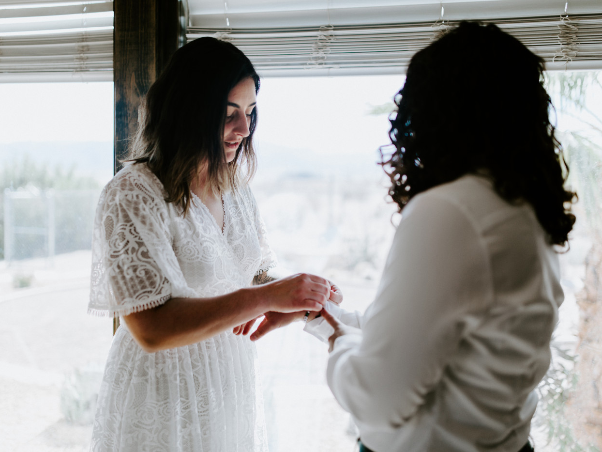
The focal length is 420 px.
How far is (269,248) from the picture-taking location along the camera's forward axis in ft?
4.68

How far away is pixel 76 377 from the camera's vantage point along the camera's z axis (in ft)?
6.13

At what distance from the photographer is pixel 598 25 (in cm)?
139

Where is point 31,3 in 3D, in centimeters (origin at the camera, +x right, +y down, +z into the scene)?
(-112, -92, 169)

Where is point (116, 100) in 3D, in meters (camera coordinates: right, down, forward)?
(-0.70, -0.48, 1.56)

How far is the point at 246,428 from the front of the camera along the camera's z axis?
3.93ft

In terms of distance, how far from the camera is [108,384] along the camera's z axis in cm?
109

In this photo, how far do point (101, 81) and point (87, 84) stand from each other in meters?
0.08

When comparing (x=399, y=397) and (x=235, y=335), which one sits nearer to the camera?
(x=399, y=397)

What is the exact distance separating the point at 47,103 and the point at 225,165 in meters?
1.12

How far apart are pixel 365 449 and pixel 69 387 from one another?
5.22 feet

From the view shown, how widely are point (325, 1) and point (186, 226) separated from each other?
1022 mm

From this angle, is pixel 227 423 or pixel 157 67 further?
pixel 157 67

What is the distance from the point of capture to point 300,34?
5.00 ft

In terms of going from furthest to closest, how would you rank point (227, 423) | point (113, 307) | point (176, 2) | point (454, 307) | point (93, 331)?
point (93, 331) → point (176, 2) → point (227, 423) → point (113, 307) → point (454, 307)

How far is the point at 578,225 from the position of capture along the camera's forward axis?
1.52 metres

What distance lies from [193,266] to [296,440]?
3.50ft

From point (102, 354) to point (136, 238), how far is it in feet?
3.83

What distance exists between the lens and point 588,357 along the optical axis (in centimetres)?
154

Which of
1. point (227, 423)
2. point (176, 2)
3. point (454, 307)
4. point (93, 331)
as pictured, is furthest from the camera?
point (93, 331)

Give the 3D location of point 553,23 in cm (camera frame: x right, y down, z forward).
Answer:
(83, -67, 140)

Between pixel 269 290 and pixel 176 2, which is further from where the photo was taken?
pixel 176 2

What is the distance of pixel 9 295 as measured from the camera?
191cm
